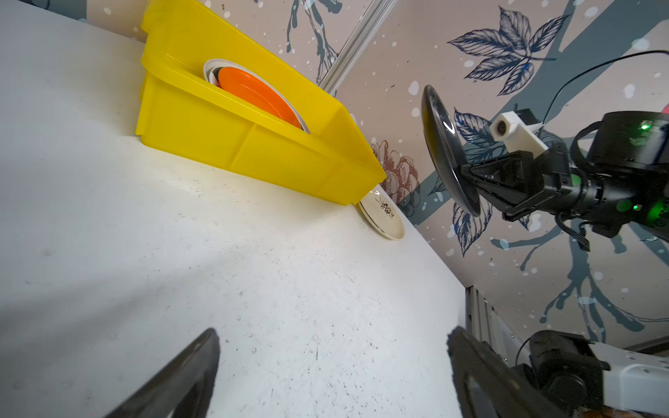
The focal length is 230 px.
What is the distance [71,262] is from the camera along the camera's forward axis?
0.164 meters

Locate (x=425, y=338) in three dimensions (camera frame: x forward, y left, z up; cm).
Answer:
(37.5, -14.7, -20.1)

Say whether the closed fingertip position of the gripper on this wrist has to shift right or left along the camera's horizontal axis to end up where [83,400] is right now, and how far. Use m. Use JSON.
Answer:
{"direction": "left", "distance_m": 0.140}

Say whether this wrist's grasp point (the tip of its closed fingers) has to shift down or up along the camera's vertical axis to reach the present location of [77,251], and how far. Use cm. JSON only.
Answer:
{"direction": "up", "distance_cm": 1.9}

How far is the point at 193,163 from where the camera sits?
0.946 ft

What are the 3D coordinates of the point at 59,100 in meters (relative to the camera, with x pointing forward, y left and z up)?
(0.229, 0.267, 0.094)

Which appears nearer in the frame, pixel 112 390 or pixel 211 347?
pixel 211 347

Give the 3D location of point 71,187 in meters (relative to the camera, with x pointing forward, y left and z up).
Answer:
(0.191, 0.213, 0.012)

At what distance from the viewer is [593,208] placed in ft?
0.939

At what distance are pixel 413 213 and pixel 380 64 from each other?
0.426m

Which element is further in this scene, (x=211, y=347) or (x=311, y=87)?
(x=311, y=87)

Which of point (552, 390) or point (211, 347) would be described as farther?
point (552, 390)

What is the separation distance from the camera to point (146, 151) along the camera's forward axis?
0.841ft

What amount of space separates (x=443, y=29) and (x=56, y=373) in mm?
818

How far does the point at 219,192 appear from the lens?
28.7 centimetres

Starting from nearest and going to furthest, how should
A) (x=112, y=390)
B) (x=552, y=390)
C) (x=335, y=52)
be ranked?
(x=112, y=390)
(x=552, y=390)
(x=335, y=52)

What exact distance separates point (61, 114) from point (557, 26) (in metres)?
0.826

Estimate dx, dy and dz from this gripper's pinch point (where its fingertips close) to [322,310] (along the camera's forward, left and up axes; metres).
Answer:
(0.184, 0.012, -0.067)

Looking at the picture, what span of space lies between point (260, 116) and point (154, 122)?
10.4 centimetres

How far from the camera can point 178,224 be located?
0.753ft

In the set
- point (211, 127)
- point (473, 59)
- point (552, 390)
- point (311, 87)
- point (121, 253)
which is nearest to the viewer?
point (121, 253)

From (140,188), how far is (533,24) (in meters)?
0.773

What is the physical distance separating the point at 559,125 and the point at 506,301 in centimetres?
43.2

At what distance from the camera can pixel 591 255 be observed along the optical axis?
1.756 feet

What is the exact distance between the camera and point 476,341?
8.2cm

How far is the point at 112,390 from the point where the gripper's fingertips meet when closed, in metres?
0.149

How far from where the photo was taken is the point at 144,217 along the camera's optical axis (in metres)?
0.213
